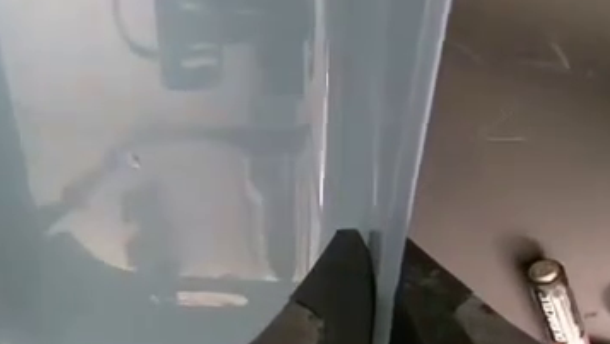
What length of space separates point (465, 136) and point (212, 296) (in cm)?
10.1

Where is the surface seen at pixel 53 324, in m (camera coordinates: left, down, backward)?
(0.086, 0.052, -0.190)

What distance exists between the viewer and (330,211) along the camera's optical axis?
17.9cm

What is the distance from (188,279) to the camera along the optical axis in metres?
0.188

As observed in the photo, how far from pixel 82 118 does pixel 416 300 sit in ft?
0.395

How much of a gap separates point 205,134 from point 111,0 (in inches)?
1.77

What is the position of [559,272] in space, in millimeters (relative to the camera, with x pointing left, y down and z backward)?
(-97, 38, -212)

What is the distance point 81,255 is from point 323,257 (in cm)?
11.7

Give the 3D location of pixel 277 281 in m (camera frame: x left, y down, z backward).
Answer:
(0.009, 0.038, -0.192)

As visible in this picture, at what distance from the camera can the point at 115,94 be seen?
15.7cm

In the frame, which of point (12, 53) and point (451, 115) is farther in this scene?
point (451, 115)

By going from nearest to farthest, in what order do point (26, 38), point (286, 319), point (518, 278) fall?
point (286, 319)
point (26, 38)
point (518, 278)

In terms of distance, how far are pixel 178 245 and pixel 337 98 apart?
0.233ft

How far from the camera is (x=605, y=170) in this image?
19.6cm

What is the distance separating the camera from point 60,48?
0.491ft

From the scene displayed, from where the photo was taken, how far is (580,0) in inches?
6.50

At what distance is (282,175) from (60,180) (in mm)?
67

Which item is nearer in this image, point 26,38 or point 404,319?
point 404,319

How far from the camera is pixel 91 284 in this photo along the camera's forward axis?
185 millimetres

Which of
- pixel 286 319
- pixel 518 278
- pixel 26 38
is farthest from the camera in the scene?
pixel 518 278

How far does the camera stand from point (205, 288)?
19.0 centimetres

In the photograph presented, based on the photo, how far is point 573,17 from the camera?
16.8 centimetres

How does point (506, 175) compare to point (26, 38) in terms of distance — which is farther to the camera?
point (506, 175)
